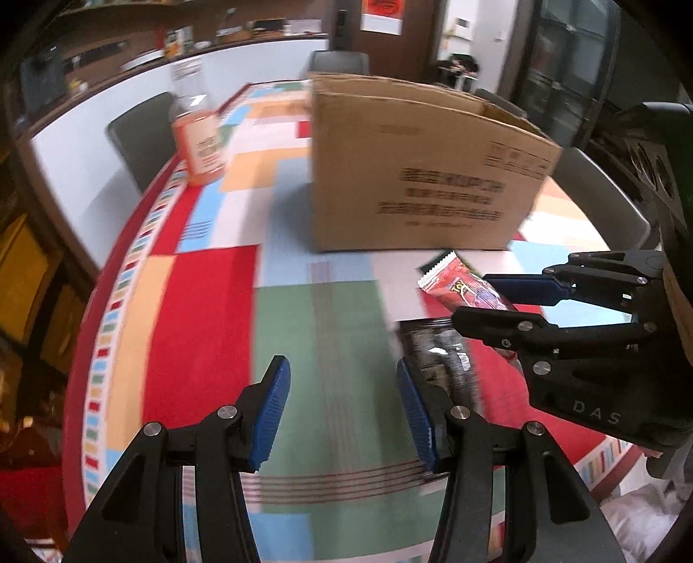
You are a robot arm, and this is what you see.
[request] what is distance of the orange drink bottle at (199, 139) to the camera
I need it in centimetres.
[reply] Depth: 27.4cm.
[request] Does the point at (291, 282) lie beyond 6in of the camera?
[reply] yes
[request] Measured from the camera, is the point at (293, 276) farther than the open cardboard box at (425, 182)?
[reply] yes
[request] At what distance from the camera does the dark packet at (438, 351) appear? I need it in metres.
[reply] 0.192m.
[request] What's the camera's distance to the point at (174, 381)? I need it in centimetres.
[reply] 17.4cm, roughly.
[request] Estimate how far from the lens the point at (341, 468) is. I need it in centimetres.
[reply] I'd say 15.3cm.
